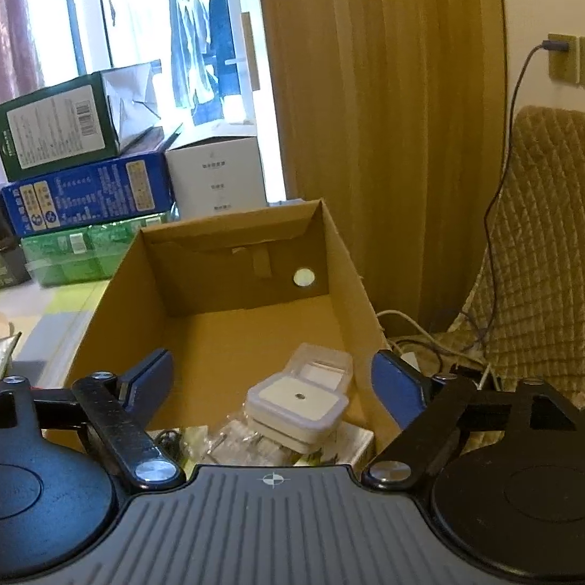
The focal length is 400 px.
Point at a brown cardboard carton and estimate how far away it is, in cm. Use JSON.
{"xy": [207, 289], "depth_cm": 48.7}
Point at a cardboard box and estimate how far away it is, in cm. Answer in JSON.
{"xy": [87, 118], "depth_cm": 48.9}
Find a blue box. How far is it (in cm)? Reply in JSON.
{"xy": [129, 185], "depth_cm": 54.3}
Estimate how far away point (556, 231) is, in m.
0.560
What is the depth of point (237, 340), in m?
0.458
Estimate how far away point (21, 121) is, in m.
0.481
